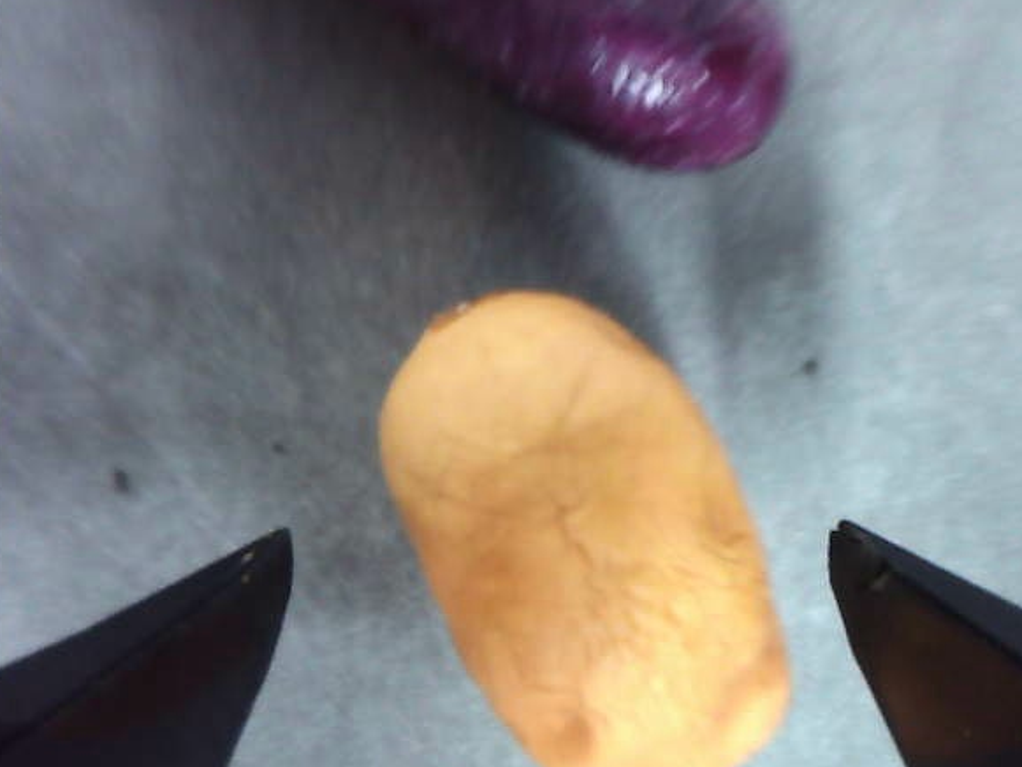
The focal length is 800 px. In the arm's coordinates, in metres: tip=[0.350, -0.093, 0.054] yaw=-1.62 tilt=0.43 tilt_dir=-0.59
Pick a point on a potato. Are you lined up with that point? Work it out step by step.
Potato: pixel (583, 539)
Where the gripper would land: (563, 551)
Offset right in the image ~ 0.001 m
Offset up in the image ~ 0.004 m
Image right, in the arm's axes = (cos(yaw), sin(yaw)) = (cos(-1.62), sin(-1.62)) = (-0.049, -0.999)
Image up, in the arm's axes = (-sin(yaw), cos(yaw)) = (0.999, -0.049)
Move = offset right * image right + offset up * image up = 0.001 * (-0.049, -0.999) + 0.004 * (0.999, -0.049) = (0.004, -0.001) m
Goal = tip + move = (0.350, -0.093) + (0.004, -0.001) = (0.354, -0.094) m
Length of the move = sqrt(0.004**2 + (-0.001)**2) = 0.004 m
Lined up (within 0.02 m)? 0.004 < 0.02, so yes
